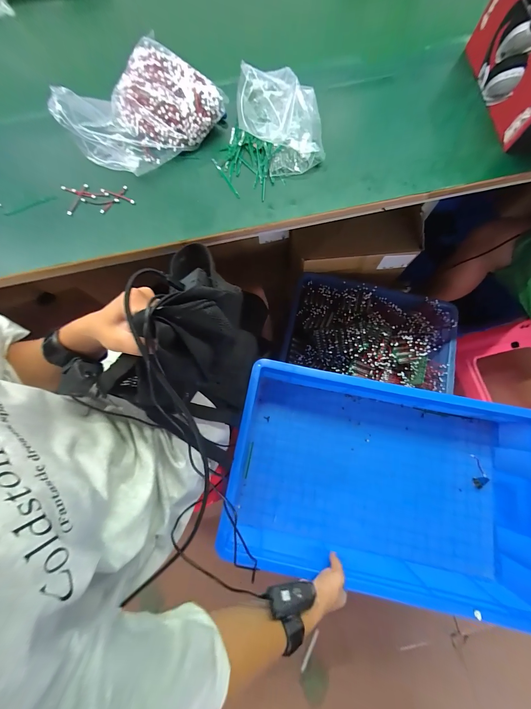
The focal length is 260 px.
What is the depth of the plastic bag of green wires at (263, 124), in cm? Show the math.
Edge pixels: (261, 70), (262, 201)
Physical size ≈ 20.2 cm
Apparent size = sqrt((262 - 261)^2 + (201 - 70)^2) = 131 px
Distance = focal length * physical size / apparent size = 260 * 20.2 / 131 = 40.1 cm
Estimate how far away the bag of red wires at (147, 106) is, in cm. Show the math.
Edge pixels: (77, 144), (205, 76)
Physical size ≈ 22.2 cm
Apparent size = sqrt((205 - 77)^2 + (144 - 76)^2) = 145 px
Distance = focal length * physical size / apparent size = 260 * 22.2 / 145 = 39.8 cm
